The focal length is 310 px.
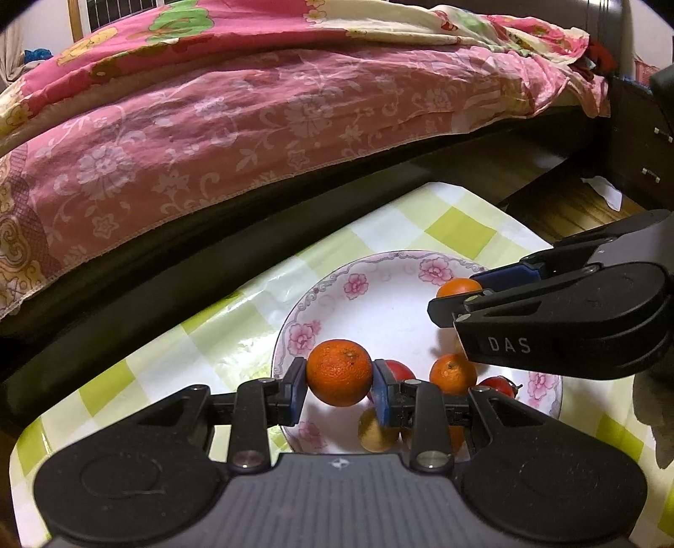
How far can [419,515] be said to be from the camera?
4.2 centimetres

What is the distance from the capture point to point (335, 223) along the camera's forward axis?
285mm

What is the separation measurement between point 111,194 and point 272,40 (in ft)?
0.581

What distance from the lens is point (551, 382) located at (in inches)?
6.09

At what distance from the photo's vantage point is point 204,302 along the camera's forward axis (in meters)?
0.240

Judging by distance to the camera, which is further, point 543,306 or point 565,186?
point 565,186

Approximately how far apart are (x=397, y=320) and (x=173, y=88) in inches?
9.48

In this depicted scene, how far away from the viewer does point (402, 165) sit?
0.297m

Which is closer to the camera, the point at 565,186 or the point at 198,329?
the point at 198,329

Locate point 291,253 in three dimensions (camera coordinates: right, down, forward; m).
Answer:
(-0.041, -0.033, 0.272)

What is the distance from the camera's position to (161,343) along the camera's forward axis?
0.211 meters

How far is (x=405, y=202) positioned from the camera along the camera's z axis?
306mm

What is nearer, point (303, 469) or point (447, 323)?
point (303, 469)

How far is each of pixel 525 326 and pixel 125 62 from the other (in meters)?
0.292

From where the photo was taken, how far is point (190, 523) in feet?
0.122

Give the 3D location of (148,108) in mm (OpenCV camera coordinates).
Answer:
(-133, -129, 163)

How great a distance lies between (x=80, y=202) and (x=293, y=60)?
0.202 meters

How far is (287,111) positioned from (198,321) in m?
0.176

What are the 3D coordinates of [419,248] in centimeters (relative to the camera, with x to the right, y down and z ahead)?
(7.3, -3.9, 27.3)

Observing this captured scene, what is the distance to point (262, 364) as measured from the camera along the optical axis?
20.9cm

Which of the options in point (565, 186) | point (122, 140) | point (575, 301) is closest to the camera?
point (575, 301)

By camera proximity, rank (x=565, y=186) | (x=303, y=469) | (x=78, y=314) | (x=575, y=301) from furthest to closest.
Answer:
1. (x=565, y=186)
2. (x=78, y=314)
3. (x=575, y=301)
4. (x=303, y=469)

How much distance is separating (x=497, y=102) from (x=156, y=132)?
0.415 meters
